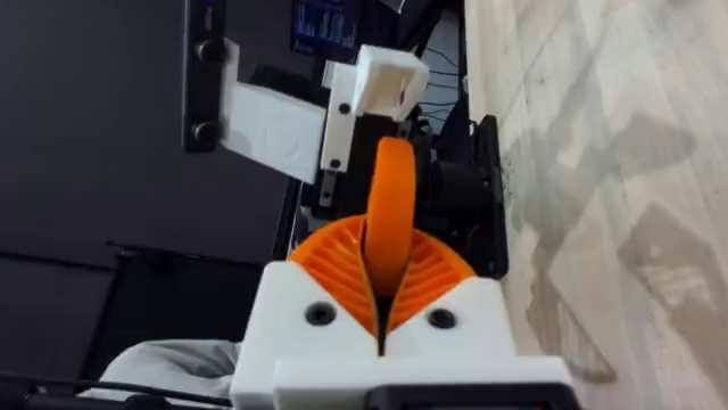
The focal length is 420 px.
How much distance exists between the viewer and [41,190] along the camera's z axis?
5.926 ft

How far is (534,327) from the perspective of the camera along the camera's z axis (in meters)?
0.342

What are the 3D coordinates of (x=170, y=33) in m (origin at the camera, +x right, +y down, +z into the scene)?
(-1.017, -0.848, 2.125)

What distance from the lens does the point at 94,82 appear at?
1.979 meters

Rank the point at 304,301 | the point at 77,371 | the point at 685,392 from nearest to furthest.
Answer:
1. the point at 304,301
2. the point at 685,392
3. the point at 77,371

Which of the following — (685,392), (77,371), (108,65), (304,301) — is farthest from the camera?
(108,65)

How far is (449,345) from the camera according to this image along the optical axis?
135mm

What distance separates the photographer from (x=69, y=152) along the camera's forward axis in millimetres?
1873

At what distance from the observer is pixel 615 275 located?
26.6 centimetres

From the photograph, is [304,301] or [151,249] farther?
[151,249]

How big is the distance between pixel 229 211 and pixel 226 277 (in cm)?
33.5

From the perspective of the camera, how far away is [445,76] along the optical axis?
2428 millimetres

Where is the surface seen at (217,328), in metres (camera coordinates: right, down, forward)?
(-0.613, 0.525, 1.688)

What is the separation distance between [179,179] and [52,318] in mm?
746

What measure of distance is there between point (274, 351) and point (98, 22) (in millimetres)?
2517

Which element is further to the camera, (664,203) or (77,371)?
(77,371)

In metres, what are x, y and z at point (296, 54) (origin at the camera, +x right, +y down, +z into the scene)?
(-0.397, -0.796, 2.279)

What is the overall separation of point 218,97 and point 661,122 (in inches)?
12.28

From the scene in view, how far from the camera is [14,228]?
1746 millimetres

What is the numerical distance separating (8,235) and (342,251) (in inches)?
85.34

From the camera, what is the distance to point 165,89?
2.044 m

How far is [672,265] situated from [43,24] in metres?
2.637

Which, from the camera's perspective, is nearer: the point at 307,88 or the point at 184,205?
the point at 307,88
